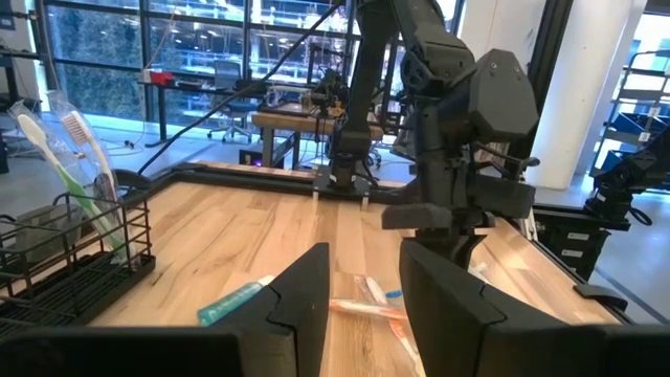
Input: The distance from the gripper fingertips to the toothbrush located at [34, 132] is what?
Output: 37.1 cm.
